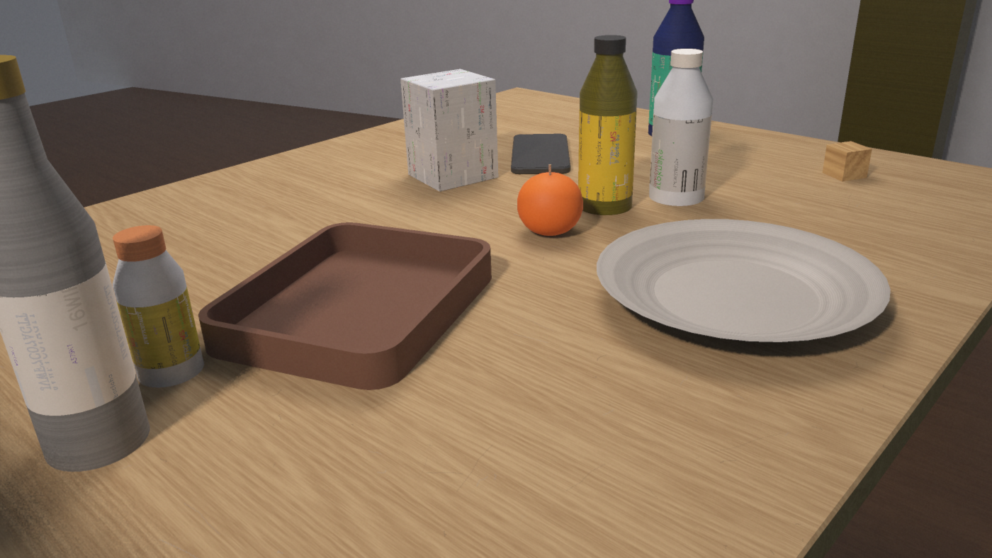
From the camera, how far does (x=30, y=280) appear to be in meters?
0.41

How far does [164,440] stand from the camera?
0.49m

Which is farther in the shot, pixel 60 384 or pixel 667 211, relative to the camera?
pixel 667 211

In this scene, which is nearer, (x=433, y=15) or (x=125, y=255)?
(x=125, y=255)

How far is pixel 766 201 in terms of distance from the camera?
0.83 meters

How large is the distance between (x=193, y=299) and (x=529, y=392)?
0.31 m

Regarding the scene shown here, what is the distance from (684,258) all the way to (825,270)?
0.376 feet

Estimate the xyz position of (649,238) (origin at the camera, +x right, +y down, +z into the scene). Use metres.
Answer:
(0.135, -0.035, 0.702)

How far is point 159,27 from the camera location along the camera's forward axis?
4.38 metres

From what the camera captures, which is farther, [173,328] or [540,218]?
[540,218]

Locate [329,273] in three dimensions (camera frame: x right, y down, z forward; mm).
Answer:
(-145, -5, 694)

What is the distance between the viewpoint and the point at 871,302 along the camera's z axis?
58.3cm

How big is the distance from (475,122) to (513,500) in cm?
53.3

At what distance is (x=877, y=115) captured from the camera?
261.1cm

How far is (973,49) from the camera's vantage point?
2606mm

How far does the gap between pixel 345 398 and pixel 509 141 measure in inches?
23.67

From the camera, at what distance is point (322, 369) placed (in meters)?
0.54

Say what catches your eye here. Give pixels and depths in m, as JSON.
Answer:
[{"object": "cube", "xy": [847, 161], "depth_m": 0.866}, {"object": "tray", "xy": [348, 304], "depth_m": 0.640}]
